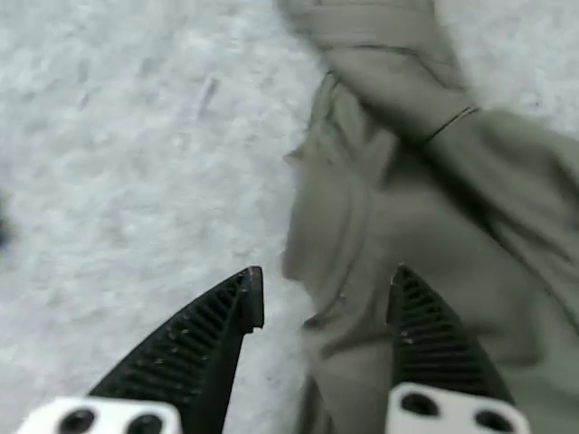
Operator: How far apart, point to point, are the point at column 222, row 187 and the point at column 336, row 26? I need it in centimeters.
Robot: 9.4
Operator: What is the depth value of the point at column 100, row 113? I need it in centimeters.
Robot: 18.8
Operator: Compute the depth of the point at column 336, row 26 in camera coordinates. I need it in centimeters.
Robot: 19.7
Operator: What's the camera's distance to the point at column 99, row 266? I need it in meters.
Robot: 0.187
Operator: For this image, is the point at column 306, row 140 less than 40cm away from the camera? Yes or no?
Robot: yes
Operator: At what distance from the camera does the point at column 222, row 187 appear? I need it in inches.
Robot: 7.7
